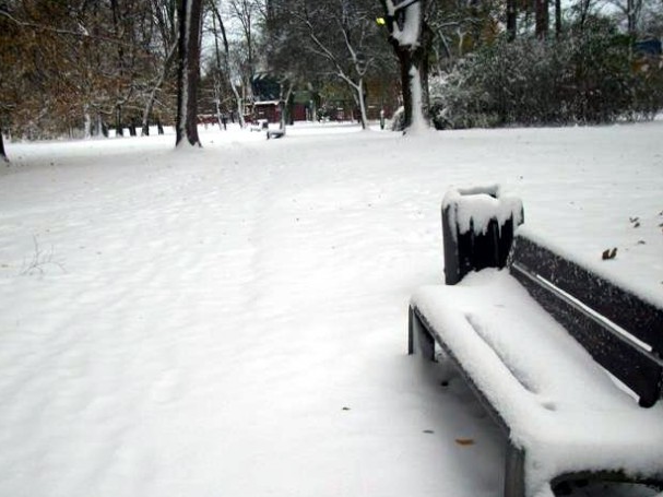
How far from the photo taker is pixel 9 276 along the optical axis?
5.85m

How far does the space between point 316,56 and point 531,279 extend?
107 feet

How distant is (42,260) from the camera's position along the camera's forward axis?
6406 mm

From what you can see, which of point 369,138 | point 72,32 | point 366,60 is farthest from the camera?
point 366,60

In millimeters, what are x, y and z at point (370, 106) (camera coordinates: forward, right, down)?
(60202, 4208, -15212)

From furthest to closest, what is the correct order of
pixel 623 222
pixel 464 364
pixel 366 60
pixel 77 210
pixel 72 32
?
pixel 366 60
pixel 72 32
pixel 77 210
pixel 623 222
pixel 464 364

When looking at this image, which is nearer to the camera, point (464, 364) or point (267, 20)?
point (464, 364)

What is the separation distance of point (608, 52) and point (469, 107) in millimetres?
5837

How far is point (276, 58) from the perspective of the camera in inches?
1370

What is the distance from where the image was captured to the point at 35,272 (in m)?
5.97

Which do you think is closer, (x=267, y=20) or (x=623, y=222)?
(x=623, y=222)

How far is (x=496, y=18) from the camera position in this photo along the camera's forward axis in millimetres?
32053

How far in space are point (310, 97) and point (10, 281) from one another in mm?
60419

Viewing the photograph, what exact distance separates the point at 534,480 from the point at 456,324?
39.3 inches

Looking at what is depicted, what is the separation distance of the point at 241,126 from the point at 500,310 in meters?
51.7

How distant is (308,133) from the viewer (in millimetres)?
34923

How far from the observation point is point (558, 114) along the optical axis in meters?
22.8

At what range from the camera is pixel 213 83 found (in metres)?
59.8

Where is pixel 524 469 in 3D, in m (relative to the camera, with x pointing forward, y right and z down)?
(1.82, 0.62, 0.71)

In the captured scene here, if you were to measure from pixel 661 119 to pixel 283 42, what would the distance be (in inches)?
808

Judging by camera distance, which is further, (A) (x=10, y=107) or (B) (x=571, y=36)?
(B) (x=571, y=36)

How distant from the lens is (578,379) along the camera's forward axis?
7.44 ft

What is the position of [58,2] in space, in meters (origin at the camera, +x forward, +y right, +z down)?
(16.80, -8.21, -7.39)
